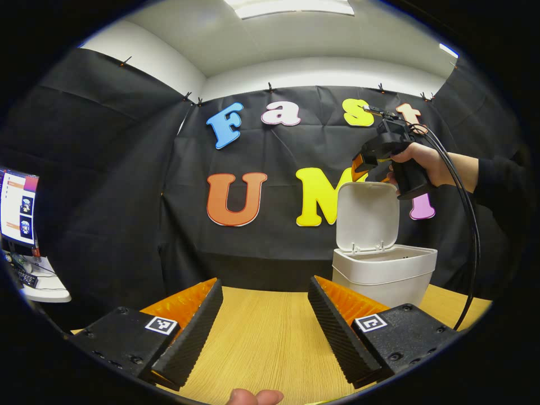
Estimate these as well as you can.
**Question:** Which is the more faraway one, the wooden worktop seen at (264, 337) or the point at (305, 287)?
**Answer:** point at (305, 287)

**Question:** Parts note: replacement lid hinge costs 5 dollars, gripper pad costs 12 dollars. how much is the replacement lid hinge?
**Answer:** 5 dollars

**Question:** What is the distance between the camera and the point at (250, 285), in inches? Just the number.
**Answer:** 28.2

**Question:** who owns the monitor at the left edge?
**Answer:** can't tell from the photo

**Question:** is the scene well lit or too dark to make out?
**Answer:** well lit, easy to make out

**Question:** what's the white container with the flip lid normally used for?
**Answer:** It's normally used for holding trash.

